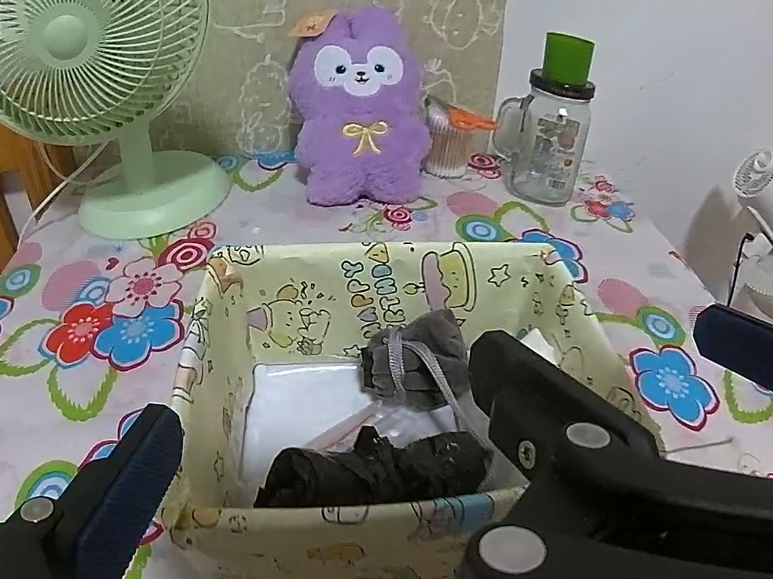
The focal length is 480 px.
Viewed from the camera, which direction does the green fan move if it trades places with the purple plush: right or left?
right
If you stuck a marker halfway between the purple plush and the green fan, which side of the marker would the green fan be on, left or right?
left
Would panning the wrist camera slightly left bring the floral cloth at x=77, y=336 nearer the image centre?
yes
